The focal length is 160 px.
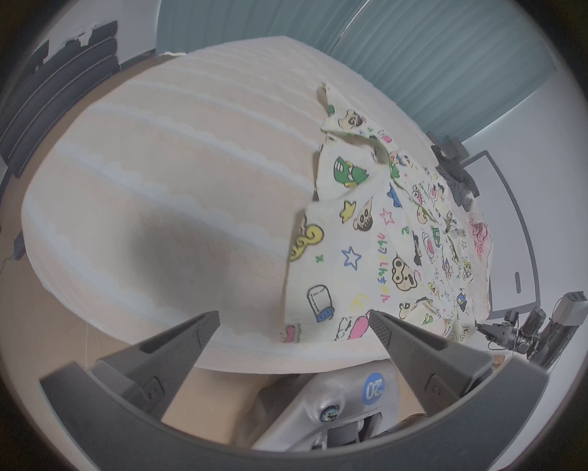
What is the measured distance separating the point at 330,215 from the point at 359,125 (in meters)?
0.20

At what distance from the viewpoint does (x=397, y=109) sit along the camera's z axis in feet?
2.46

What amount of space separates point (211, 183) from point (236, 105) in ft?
0.47

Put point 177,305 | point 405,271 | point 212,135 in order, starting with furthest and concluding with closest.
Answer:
point 405,271 → point 212,135 → point 177,305

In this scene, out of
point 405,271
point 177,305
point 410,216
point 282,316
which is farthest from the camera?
point 410,216

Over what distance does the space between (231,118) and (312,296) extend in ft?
0.70

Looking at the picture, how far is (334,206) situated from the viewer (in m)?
0.16

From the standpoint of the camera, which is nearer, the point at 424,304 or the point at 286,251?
the point at 286,251

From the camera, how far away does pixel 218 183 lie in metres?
0.12

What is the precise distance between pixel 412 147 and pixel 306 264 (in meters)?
0.68

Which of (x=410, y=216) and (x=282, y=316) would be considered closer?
(x=282, y=316)

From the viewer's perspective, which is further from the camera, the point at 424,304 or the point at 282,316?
the point at 424,304

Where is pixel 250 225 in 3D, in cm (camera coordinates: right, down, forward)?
(-3.4, -0.8, 12.4)

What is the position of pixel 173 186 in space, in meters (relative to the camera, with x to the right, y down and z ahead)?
(-0.097, -0.040, 0.106)

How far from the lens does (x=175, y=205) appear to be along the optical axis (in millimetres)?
103

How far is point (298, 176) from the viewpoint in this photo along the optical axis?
163 mm

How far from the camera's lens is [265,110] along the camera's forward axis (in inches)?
7.37

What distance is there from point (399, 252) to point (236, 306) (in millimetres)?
205

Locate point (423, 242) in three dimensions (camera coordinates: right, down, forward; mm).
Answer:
(232, 12, 237)

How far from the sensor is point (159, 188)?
0.10 metres

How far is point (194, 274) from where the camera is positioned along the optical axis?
9.7 cm

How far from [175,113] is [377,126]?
0.39 m

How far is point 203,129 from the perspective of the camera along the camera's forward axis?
0.14 meters
